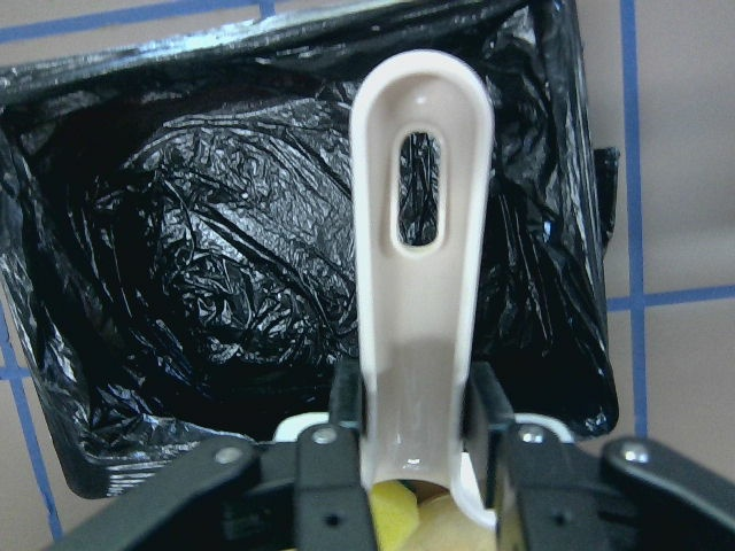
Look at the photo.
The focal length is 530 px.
Q: I need to know which is nearer the camera, pixel (271, 72) or pixel (250, 293).
A: Pixel (271, 72)
Q: Find the depth of pixel (8, 48).
A: 14 inches
Q: Give me the depth of pixel (431, 96).
A: 5 inches
Q: Which has the larger depth value, pixel (289, 445) or pixel (642, 307)?
A: Pixel (642, 307)
Q: What is the distance between the camera and pixel (696, 388)?
A: 15 inches
Q: Not the pixel distance, the real one: how far is pixel (289, 445) from pixel (8, 48)?
A: 16 inches
